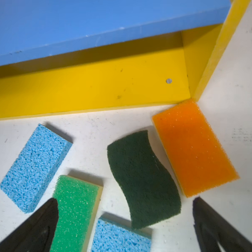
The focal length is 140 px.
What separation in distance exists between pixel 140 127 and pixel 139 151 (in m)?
0.048

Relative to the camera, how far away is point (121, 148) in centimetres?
21.0

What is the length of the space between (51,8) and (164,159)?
0.225 meters

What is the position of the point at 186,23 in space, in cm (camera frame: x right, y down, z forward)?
(4.8, -7.7, 11.0)

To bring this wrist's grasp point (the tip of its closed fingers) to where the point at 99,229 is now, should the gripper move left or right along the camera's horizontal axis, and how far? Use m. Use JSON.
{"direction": "left", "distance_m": 0.035}

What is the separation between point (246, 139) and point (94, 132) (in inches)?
9.17

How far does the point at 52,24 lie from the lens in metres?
0.137

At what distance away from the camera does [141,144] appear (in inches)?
8.09

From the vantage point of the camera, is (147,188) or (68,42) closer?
(68,42)

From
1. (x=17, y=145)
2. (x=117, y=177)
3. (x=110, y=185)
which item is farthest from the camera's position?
(x=17, y=145)

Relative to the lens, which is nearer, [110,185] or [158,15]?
[158,15]

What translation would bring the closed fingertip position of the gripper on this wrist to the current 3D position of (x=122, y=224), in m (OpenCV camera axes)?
(-0.004, 0.082, 0.107)

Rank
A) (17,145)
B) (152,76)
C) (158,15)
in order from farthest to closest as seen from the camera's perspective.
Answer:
(17,145) > (152,76) > (158,15)

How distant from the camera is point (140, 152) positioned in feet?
0.661

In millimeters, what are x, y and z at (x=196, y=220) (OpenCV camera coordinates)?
(44, 56, 90)

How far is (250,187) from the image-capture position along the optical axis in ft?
0.603

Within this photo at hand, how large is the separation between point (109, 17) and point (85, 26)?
23 millimetres

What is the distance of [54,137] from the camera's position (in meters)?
0.249

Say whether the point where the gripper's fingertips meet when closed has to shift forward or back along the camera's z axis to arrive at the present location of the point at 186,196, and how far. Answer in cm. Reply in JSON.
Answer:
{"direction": "forward", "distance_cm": 8.5}

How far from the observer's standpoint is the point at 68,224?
0.197m

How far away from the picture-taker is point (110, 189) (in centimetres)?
22.0

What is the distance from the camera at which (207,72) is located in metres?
0.162

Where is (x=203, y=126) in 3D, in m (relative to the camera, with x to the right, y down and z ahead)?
(0.108, 0.000, 0.197)

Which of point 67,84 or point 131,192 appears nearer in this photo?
point 131,192

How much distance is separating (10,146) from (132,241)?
28.0 cm

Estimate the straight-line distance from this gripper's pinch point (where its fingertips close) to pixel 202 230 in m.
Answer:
0.048

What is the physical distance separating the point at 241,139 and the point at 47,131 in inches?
12.34
